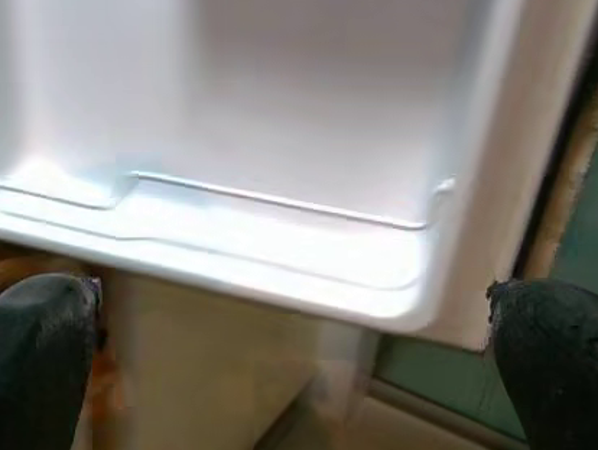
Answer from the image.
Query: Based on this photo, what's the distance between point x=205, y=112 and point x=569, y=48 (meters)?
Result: About 0.200 m.
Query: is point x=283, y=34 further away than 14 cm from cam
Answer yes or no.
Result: Yes.
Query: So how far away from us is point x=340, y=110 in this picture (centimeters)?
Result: About 33.7 cm.
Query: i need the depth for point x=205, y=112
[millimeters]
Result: About 362 mm.
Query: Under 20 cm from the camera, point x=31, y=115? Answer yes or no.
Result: No.
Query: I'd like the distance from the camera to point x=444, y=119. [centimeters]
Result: About 31.9 cm.
